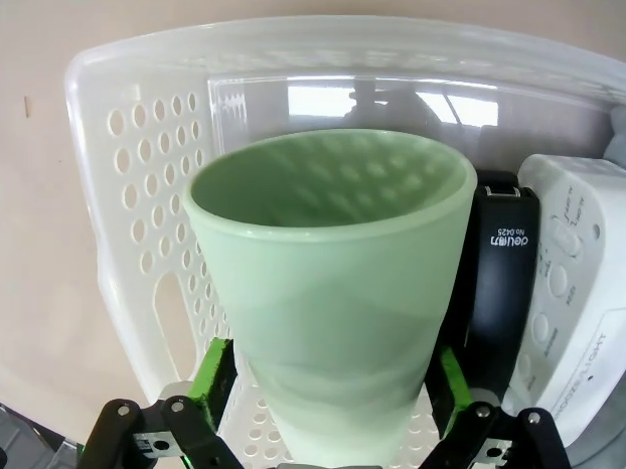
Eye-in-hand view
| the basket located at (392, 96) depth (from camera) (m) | 0.135 |
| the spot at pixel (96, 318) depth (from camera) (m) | 0.234 |
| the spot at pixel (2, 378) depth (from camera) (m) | 0.370 |
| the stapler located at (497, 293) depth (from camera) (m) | 0.121 |
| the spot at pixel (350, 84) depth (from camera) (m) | 0.136 |
